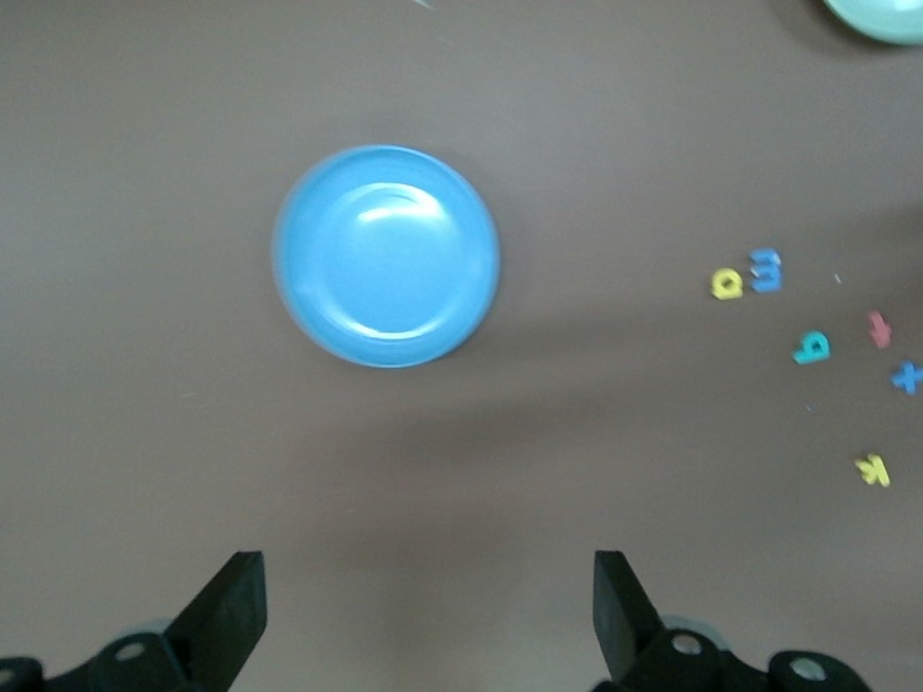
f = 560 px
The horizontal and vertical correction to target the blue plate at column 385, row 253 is 6.4 centimetres left and 12.2 centimetres up.
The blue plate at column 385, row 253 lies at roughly 51.6 centimetres from the camera.
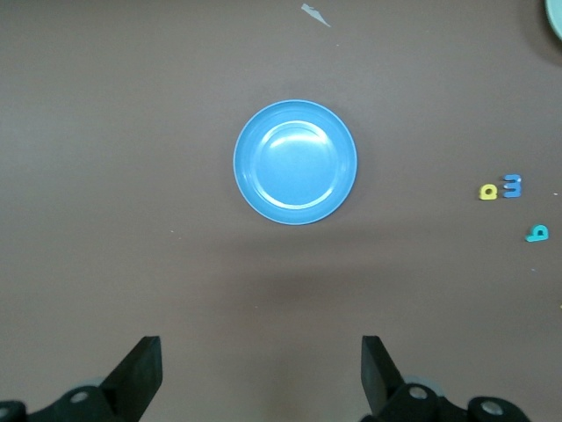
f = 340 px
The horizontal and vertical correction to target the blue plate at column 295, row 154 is 2.9 centimetres right and 12.6 centimetres up.
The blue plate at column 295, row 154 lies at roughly 55.6 centimetres from the camera.
